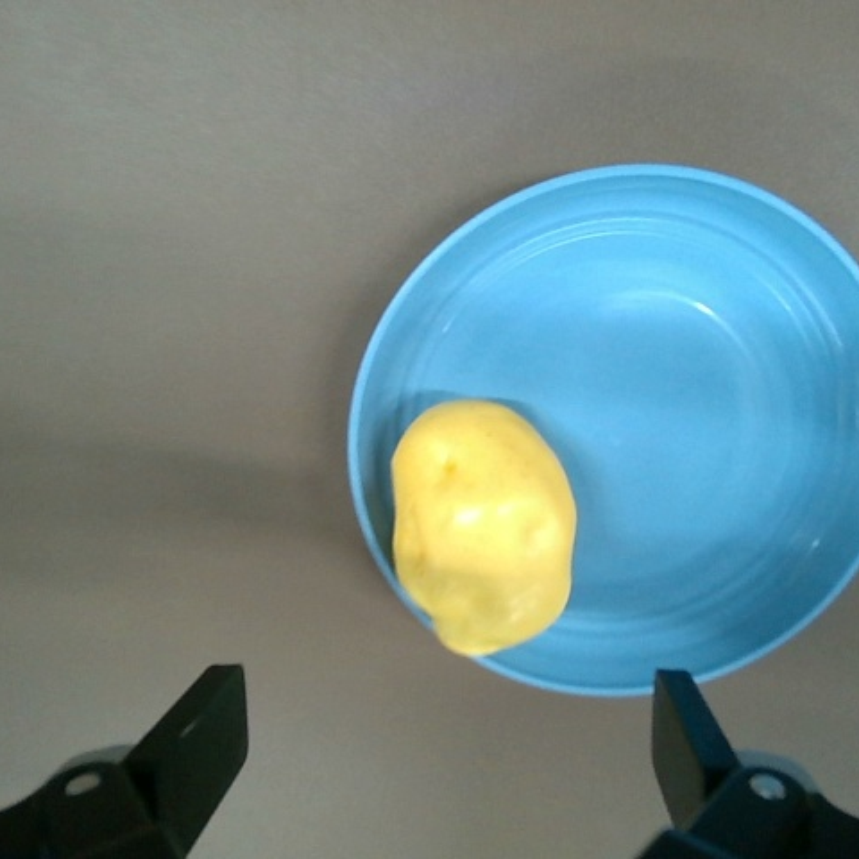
Shift needed to aim at the potato, excluding any forward motion in m? -> 0.005 m to the right; 0.023 m up
Say the depth of the potato. In m, please. -> 0.225 m
